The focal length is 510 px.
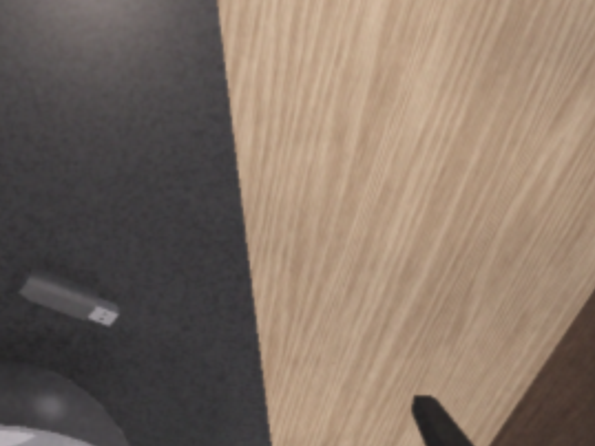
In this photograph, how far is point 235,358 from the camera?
28.2cm

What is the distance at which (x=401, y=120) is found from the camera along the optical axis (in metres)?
0.22

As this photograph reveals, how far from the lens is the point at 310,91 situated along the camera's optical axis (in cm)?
20.1

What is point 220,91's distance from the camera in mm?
186

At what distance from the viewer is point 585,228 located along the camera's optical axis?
30.7cm

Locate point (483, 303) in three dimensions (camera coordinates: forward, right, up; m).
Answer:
(0.321, 0.102, -0.044)

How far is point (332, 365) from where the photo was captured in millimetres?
314

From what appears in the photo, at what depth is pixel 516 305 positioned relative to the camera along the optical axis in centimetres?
33.2

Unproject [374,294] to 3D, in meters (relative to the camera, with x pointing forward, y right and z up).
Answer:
(0.287, 0.038, -0.036)

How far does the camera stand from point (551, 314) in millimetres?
349

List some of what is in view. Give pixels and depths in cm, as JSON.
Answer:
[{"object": "plug", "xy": [67, 296], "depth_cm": 20.8}]
